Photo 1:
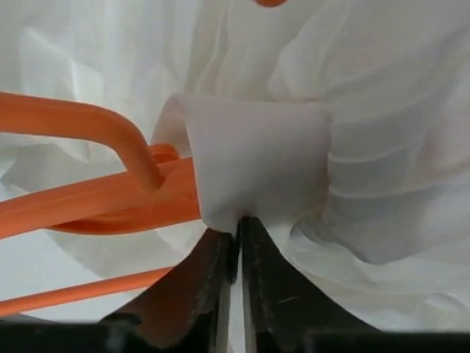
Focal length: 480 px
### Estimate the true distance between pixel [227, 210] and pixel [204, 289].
5.9 centimetres

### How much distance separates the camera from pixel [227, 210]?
15.4 centimetres

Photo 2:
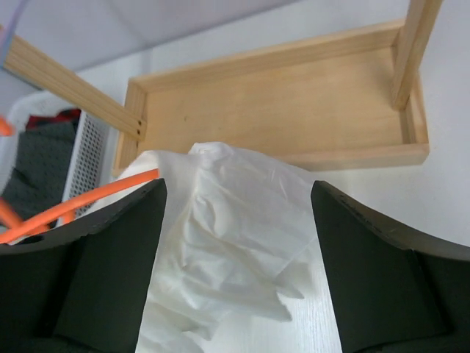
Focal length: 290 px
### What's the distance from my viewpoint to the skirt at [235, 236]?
23.6 centimetres

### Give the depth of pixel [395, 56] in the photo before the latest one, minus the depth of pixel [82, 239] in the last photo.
10.6 centimetres

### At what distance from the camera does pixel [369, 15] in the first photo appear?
18.6 centimetres

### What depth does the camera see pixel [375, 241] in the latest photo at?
8.9 centimetres

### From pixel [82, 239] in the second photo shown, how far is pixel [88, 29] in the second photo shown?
77.3 centimetres

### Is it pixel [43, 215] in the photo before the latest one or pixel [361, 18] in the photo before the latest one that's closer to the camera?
pixel [43, 215] in the photo before the latest one

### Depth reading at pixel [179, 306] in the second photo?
24.3 centimetres

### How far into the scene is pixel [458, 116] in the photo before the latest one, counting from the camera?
18.5 centimetres

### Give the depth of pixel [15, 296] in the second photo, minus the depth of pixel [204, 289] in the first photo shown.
-4.1 centimetres

